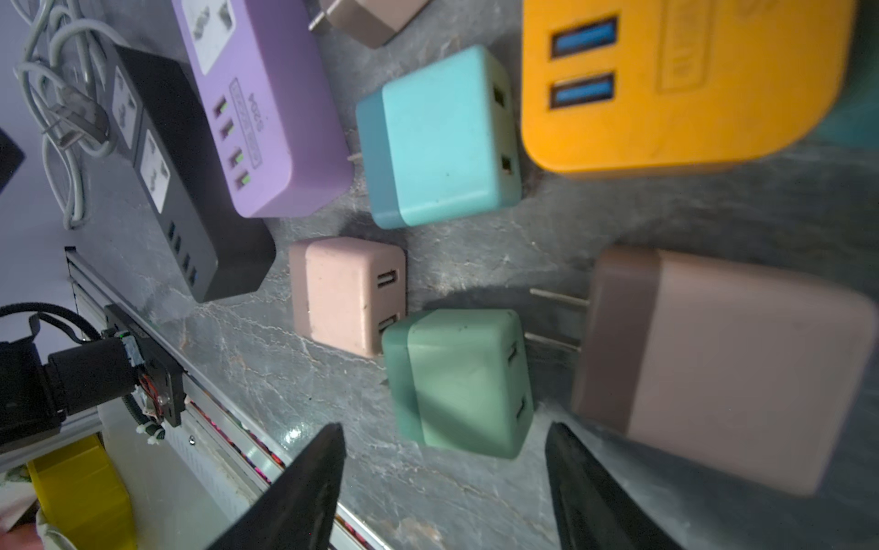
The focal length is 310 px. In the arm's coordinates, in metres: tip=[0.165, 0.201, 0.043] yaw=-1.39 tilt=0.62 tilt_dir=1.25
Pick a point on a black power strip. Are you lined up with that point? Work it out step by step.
Black power strip: at (221, 245)
Spot straight below the gripper: (454, 424)
Error right in the picture ≈ -0.140 m
Error up in the picture ≈ 0.047 m
Picture right, in the arm's axes = (cos(yaw), sin(yaw)) = (cos(-1.39), sin(-1.39)) = (0.180, -0.984)
Picture up, in the arm's axes = (-sin(yaw), cos(yaw)) = (0.984, 0.180)
Move = error right × picture right + error up × picture up = -0.140 × (0.180, -0.984) + 0.047 × (0.984, 0.180) = (0.021, 0.146) m
New position = tip + move = (0.165, 0.201) + (0.021, 0.146) = (0.186, 0.347) m
Distance to move = √(0.021² + 0.146²) = 0.148 m
Lined up (within 0.02 m)? 0.148 ≥ 0.02, so no
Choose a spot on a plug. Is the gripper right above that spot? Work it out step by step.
Plug: at (346, 273)
Spot straight below the gripper: (454, 424)
Error right in the picture ≈ -0.046 m
Error up in the picture ≈ 0.042 m
Picture right, in the arm's axes = (cos(yaw), sin(yaw)) = (cos(-1.39), sin(-1.39)) = (0.180, -0.984)
Picture up, in the arm's axes = (-sin(yaw), cos(yaw)) = (0.984, 0.180)
Move = error right × picture right + error up × picture up = -0.046 × (0.180, -0.984) + 0.042 × (0.984, 0.180) = (0.033, 0.053) m
New position = tip + move = (0.165, 0.201) + (0.033, 0.053) = (0.198, 0.254) m
Distance to move = √(0.033² + 0.053²) = 0.062 m
Lined up (within 0.02 m)? 0.062 ≥ 0.02, so no
